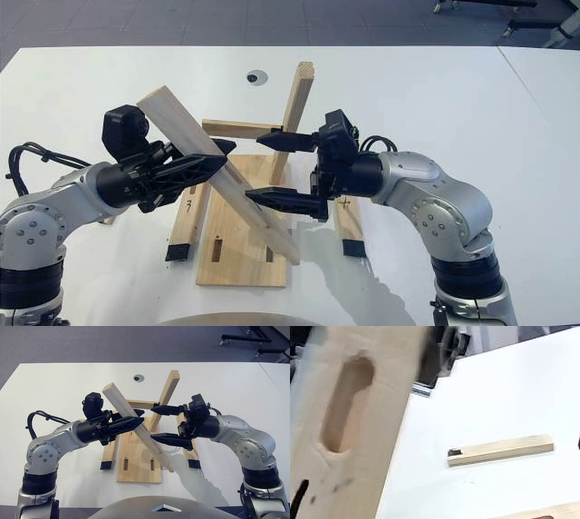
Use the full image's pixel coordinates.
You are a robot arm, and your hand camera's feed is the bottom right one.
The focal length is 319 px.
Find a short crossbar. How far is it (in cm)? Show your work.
Position in the image: (500, 451)
Edge pixels: (447, 457), (553, 442)
Span in the image = sqrt((553 - 447)**2 + (457 - 442)**2) = 107 px
Actual span ~ 13.3 cm
Distance from the camera = focal length * actual span / span in the image = 319 * 13.3 / 107 = 39.7 cm
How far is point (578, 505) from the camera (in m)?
0.28
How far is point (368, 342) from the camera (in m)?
0.11
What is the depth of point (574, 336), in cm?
75.0
